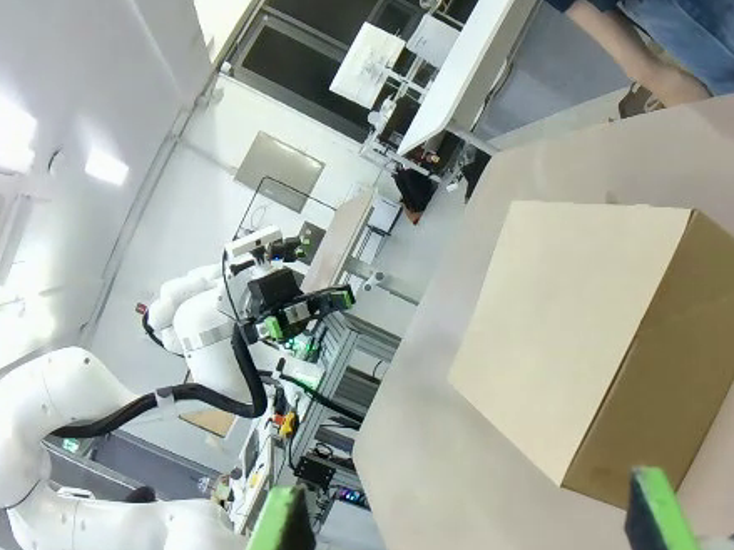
Q1. Please check if the box's width goes beyond 15 cm. Reply YES or NO.
A1. YES

Q2. Please report the distance between the lens and the box.
A2. approx. 36.3 cm

